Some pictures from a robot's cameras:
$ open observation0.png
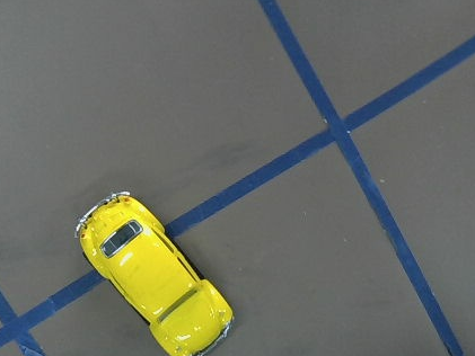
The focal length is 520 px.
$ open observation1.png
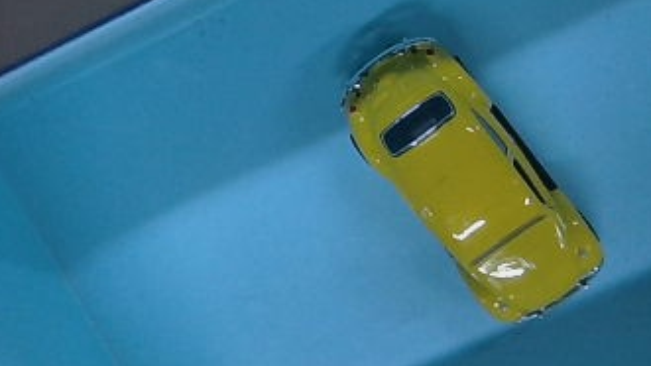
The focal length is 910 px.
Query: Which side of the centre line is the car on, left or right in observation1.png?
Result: right
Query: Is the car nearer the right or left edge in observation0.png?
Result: left
